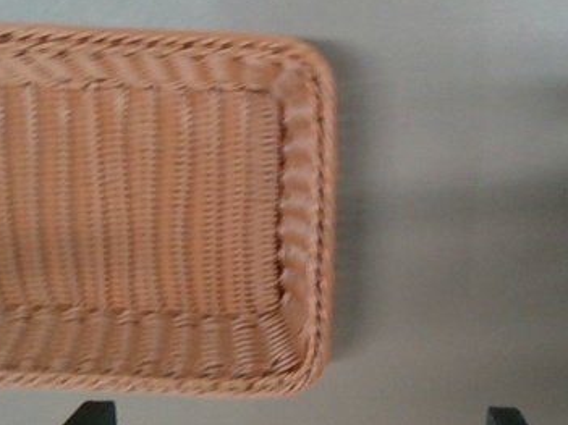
Q1. In this picture, how far from the camera is the surface at 214,227 in centimeters?
A1. 47.6 centimetres

Q2. The surface at 207,338 is how far from the camera in centimeters?
A2. 48.0 centimetres

Q3. checking depth order, the surface at 193,54 or the surface at 269,188 nearer the camera?
A3. The surface at 193,54

Q4. Tell me the distance from the camera to the surface at 253,231. Give it in centimeters.
A4. 47.4 centimetres

Q5. Can you tell how far the surface at 31,81 is from the camera in centimeters?
A5. 45.5 centimetres

Q6. Where along the depth axis is the surface at 7,315, counting from the camera in centimeters?
A6. 50.2 centimetres

